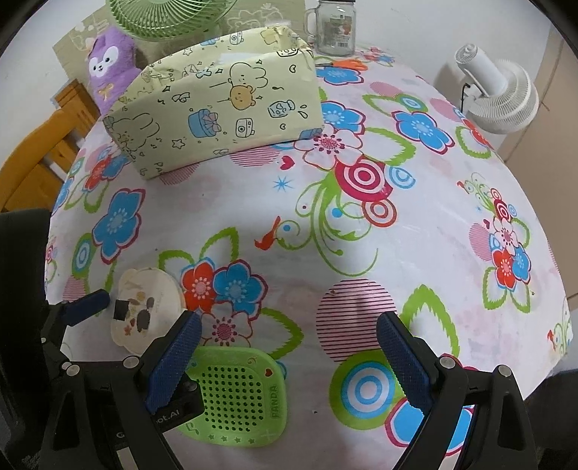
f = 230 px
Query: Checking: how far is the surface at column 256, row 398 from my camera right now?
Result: 11.7 cm
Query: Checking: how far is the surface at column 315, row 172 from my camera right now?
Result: 20.4 cm
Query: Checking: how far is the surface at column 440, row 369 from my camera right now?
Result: 5.8 cm
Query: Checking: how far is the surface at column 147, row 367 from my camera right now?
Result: 6.1 cm
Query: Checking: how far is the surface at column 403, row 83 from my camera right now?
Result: 29.2 cm
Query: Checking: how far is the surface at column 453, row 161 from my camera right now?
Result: 20.2 cm
